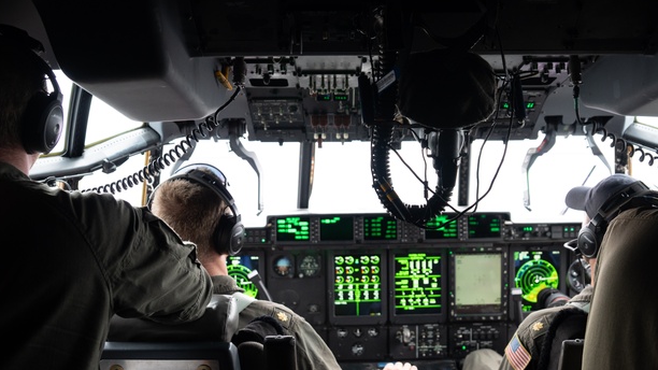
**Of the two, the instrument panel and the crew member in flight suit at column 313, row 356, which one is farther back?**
The instrument panel.

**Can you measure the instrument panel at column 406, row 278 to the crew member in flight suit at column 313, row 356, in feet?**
4.0 feet.

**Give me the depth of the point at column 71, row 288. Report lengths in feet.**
3.4 feet.

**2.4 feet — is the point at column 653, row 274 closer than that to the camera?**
No.

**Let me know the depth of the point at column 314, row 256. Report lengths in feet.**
9.0 feet.

